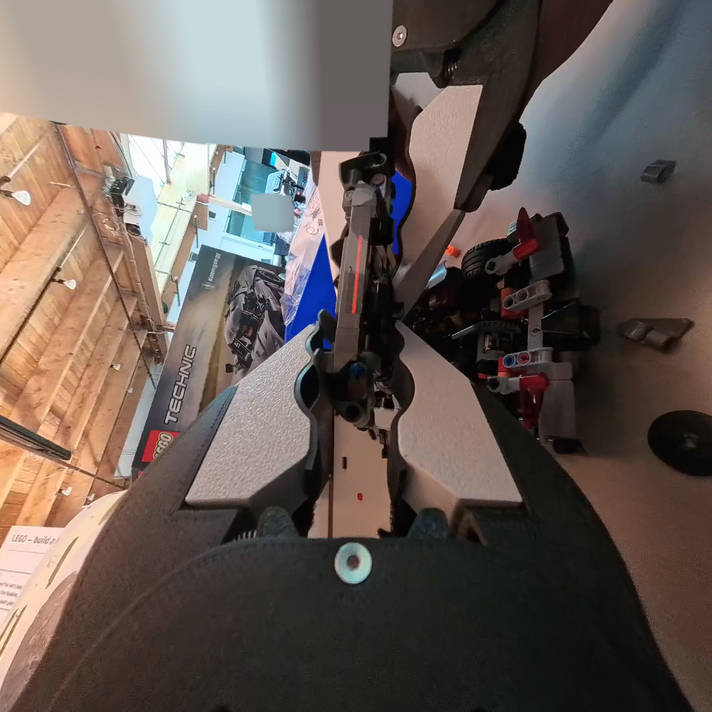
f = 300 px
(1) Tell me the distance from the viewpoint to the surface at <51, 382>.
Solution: 146.0 inches
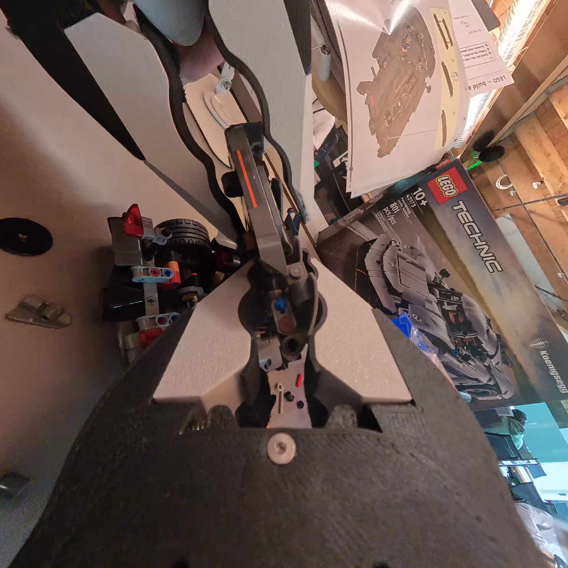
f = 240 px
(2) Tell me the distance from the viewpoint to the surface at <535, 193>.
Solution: 186.9 inches
